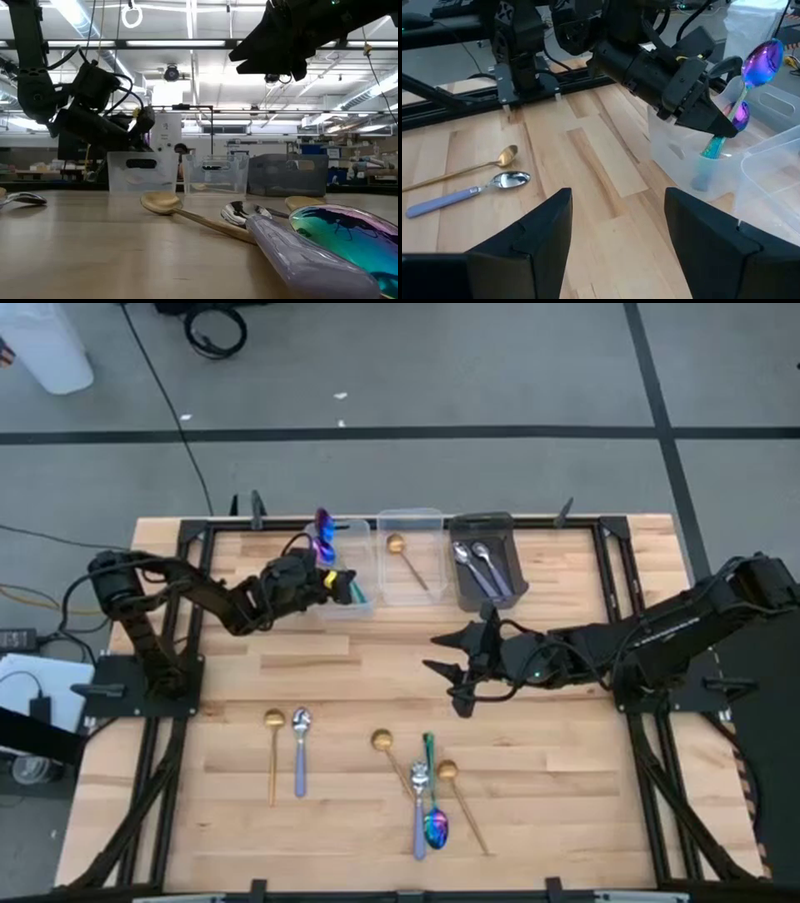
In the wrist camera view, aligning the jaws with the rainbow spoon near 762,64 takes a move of 0.184 m to the right and 0.041 m up.
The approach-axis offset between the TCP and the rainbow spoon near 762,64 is 0.237 m.
